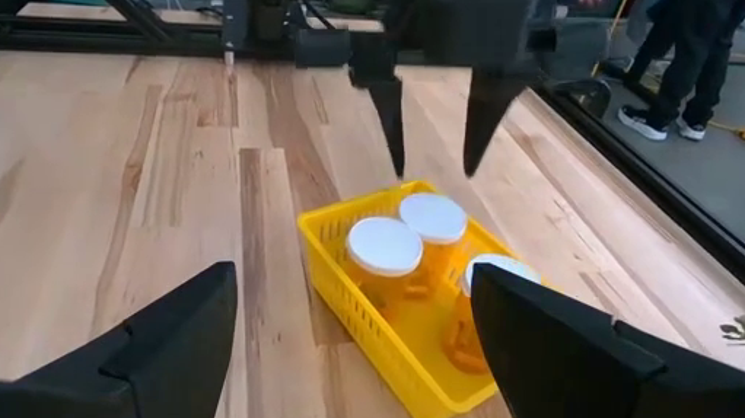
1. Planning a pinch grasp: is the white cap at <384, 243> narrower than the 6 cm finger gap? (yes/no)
yes
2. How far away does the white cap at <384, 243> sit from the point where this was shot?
approximately 11.1 in
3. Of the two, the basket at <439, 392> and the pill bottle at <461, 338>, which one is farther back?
the pill bottle
